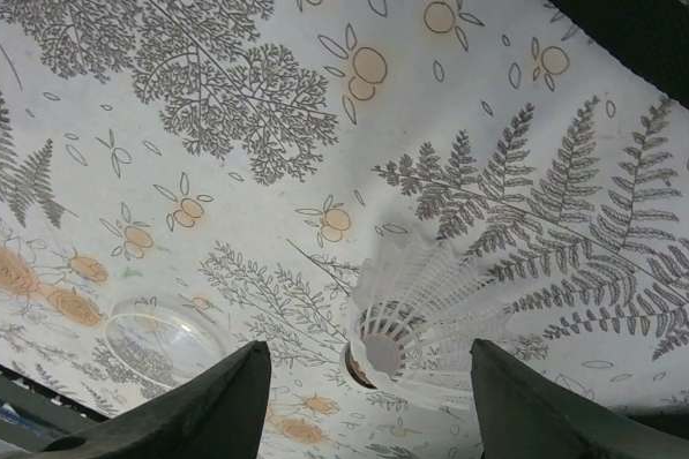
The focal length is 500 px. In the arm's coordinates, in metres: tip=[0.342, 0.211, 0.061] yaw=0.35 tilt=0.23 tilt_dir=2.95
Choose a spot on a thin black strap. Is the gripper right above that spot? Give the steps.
Thin black strap: at (650, 31)
Going straight down, the gripper lands at: (399, 232)
Offset right in the picture: about 0.063 m
Offset up in the picture: about 0.076 m
Picture right, in the arm's axes = (cos(yaw), sin(yaw)) = (cos(0.35), sin(0.35)) = (0.939, 0.343)
Picture up, in the arm's axes = (-sin(yaw), cos(yaw)) = (-0.343, 0.939)
Move = offset right * picture right + offset up * picture up = 0.063 * (0.939, 0.343) + 0.076 * (-0.343, 0.939) = (0.033, 0.093) m
Target = tip + move = (0.342, 0.211) + (0.033, 0.093) = (0.375, 0.304) m
Distance to move = sqrt(0.033^2 + 0.093^2) = 0.099 m
Lined up (within 0.02 m)? 0.099 >= 0.02, so no
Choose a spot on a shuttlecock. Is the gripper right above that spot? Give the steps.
Shuttlecock: at (419, 316)
Going straight down, the gripper lands at: (399, 232)
Offset right in the picture: about 0.010 m
Offset up in the picture: about -0.044 m
Picture right, in the arm's axes = (cos(yaw), sin(yaw)) = (cos(0.35), sin(0.35)) = (0.939, 0.343)
Picture up, in the arm's axes = (-sin(yaw), cos(yaw)) = (-0.343, 0.939)
Move = offset right * picture right + offset up * picture up = 0.010 * (0.939, 0.343) + (-0.044) * (-0.343, 0.939) = (0.024, -0.038) m
Target = tip + move = (0.342, 0.211) + (0.024, -0.038) = (0.366, 0.173) m
Distance to move = sqrt(0.024^2 + (-0.038)^2) = 0.045 m
Lined up (within 0.02 m)? 0.045 >= 0.02, so no
